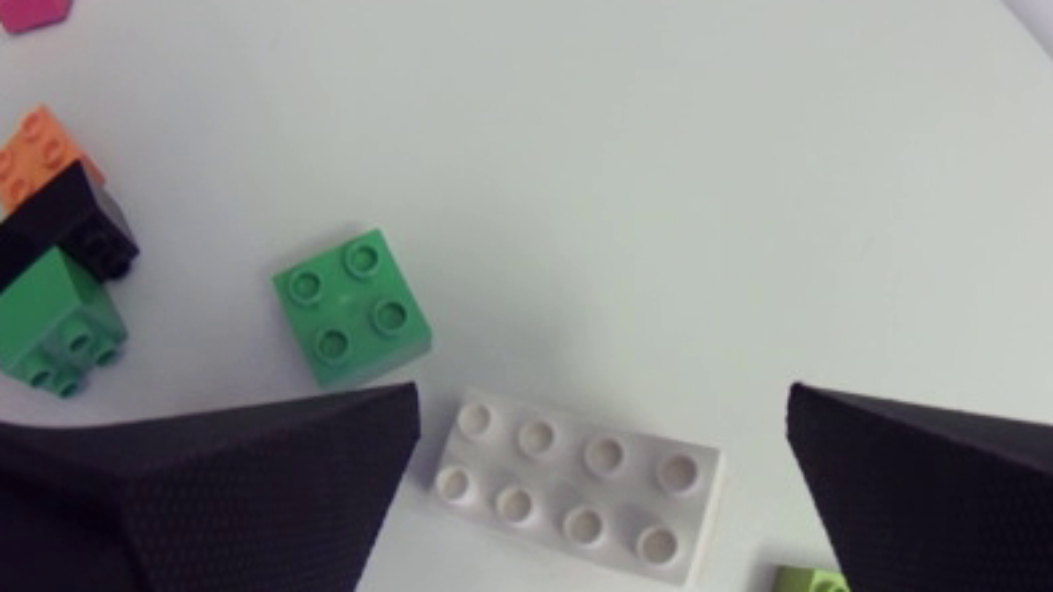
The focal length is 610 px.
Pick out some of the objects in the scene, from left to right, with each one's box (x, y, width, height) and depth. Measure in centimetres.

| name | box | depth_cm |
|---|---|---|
| green toy brick | [273, 230, 158, 158] | 13.8 |
| white toy brick | [434, 391, 289, 196] | 12.1 |

